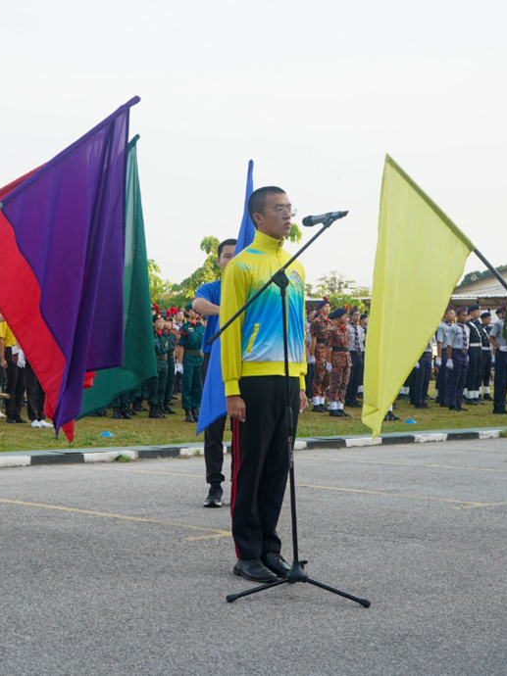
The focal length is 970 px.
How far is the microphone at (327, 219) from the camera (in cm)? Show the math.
Edges: (301, 220), (348, 212)
Real size across the line of sight ≈ 25.7 cm
Size in pixels = sqrt((348 - 301)^2 + (220 - 212)^2) = 48 px
Distance from the camera = focal length * real size / size in pixels = 970 * 25.7 / 48 = 519.4 cm
